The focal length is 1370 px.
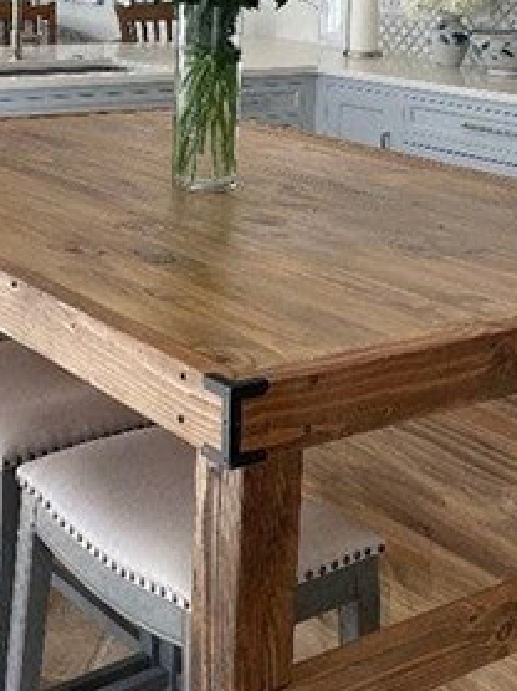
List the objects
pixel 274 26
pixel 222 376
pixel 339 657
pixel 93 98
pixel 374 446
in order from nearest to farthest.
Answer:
1. pixel 222 376
2. pixel 339 657
3. pixel 374 446
4. pixel 93 98
5. pixel 274 26

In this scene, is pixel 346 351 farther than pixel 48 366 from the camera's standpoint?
No

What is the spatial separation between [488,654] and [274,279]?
1.80 feet

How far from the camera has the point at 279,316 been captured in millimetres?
1604

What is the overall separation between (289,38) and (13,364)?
4150 millimetres

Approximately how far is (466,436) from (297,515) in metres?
0.48

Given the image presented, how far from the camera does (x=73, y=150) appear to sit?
8.84 feet

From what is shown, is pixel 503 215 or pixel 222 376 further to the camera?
pixel 503 215

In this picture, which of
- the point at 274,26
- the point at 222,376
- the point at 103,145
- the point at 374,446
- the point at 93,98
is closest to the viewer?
the point at 222,376

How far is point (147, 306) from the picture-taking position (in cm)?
164

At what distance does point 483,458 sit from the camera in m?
1.93

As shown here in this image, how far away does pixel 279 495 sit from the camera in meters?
1.51

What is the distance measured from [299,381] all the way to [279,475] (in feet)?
0.47

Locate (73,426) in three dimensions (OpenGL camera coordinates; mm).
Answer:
(-292, -126, -2173)

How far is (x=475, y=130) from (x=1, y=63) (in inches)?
64.5

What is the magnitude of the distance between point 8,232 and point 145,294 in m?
0.39

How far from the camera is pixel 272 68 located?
190 inches

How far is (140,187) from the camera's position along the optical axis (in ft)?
7.74

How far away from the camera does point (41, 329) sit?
66.7 inches

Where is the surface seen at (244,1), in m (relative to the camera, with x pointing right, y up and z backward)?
(-0.02, 0.55, -2.17)

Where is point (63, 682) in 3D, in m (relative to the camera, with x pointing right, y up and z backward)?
(-0.33, -0.58, -2.39)

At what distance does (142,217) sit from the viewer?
2127mm

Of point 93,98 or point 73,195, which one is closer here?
point 73,195
